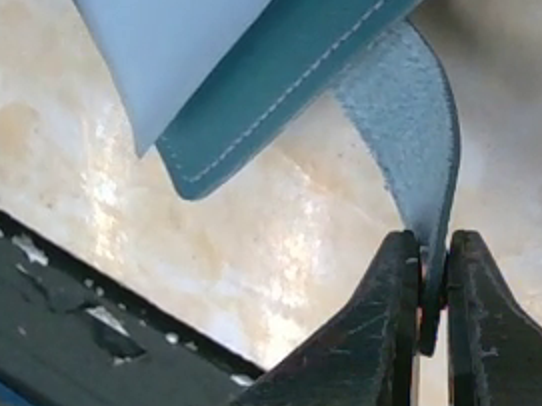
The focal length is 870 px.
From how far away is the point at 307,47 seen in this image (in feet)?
0.497

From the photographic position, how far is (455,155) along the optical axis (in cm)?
14.3

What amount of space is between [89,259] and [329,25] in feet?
0.432

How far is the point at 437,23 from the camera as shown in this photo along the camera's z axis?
159mm

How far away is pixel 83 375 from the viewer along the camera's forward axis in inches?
11.02

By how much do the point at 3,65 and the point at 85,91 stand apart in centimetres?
2.8

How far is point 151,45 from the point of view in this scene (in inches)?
6.57

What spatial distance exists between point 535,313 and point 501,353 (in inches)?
3.59

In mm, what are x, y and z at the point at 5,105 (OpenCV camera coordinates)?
(-69, -27, 248)

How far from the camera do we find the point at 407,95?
0.149 m

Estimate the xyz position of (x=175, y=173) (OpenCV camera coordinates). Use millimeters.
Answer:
(-18, -6, 182)

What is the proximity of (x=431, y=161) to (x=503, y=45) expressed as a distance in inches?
1.09

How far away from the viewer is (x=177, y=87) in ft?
0.544

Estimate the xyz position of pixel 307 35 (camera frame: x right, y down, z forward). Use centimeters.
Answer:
(0.6, -2.9, 15.1)

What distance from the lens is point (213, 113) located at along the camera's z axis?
0.558 ft

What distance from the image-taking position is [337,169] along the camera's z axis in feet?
0.621
